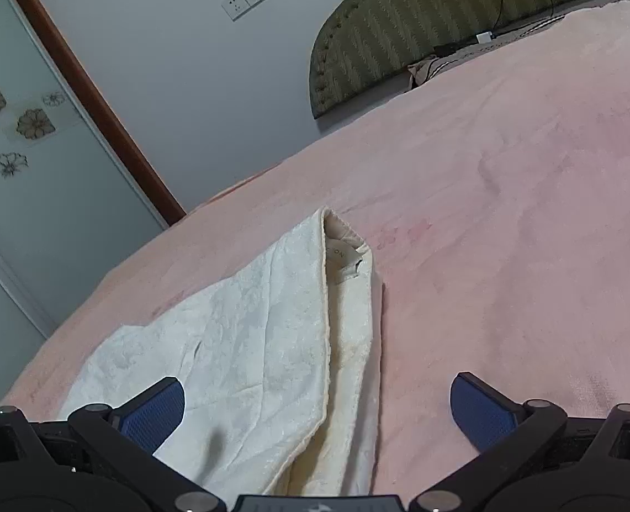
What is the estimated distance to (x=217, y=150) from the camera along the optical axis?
5.104 feet

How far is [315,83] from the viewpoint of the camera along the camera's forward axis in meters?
1.319

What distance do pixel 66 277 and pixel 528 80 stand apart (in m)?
1.293

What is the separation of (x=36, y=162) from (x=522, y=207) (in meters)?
1.493

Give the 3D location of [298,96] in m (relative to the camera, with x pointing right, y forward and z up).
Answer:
(-0.060, 1.388, 0.568)

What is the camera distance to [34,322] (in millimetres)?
952

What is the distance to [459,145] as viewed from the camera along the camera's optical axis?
32.0 centimetres

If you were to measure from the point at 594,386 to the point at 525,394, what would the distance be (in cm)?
2.3

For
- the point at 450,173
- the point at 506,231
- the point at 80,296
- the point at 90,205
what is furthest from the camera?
the point at 90,205

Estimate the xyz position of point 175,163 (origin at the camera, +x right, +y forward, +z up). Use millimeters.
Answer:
(-575, 1614, 388)

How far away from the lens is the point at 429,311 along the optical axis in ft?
0.568

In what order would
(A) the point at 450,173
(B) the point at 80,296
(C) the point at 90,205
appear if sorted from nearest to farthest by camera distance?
(A) the point at 450,173
(B) the point at 80,296
(C) the point at 90,205

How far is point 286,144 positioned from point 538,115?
1279 mm

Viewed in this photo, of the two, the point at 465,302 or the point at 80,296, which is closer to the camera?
the point at 465,302

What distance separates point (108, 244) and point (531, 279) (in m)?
1.462

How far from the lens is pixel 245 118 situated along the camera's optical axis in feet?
4.809

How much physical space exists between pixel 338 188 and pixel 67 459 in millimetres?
363

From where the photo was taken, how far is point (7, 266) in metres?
0.940

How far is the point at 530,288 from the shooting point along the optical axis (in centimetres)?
14.6

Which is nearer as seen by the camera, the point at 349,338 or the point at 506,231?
the point at 349,338

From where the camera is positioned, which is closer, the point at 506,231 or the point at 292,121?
the point at 506,231

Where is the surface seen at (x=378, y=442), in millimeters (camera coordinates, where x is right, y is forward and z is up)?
(22, 130, -64)

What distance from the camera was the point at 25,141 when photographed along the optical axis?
45.56 inches
